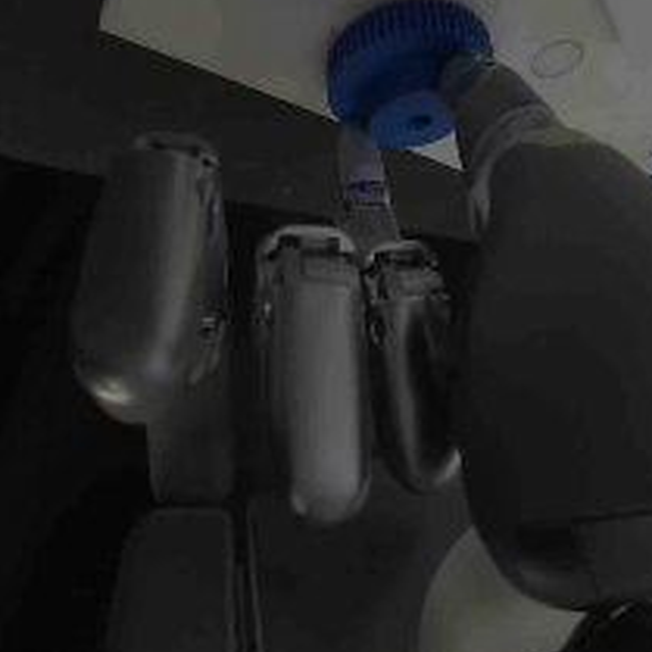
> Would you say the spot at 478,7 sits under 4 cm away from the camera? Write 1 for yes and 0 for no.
0
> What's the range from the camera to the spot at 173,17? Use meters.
0.108 m
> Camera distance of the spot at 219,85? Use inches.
5.9 in
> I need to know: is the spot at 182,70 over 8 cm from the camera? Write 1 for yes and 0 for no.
1
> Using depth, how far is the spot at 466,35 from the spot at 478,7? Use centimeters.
1.5 cm
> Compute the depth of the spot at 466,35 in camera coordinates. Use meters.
0.102 m
